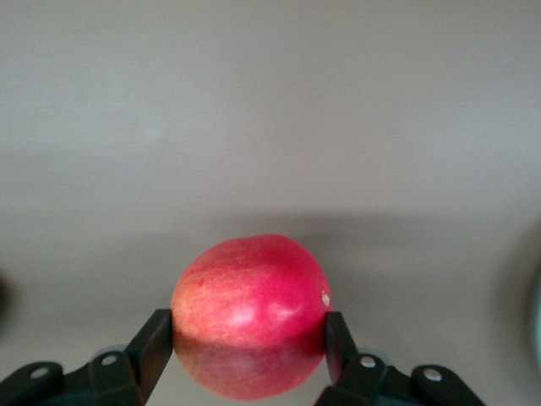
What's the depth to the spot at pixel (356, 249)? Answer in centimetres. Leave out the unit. 28.5
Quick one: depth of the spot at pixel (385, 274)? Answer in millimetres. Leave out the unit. 289
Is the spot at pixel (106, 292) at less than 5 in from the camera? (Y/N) N
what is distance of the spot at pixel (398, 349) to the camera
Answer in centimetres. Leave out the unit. 29.6
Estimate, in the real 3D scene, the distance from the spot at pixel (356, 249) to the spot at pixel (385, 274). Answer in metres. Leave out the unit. 0.035
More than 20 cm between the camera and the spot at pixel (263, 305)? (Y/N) N
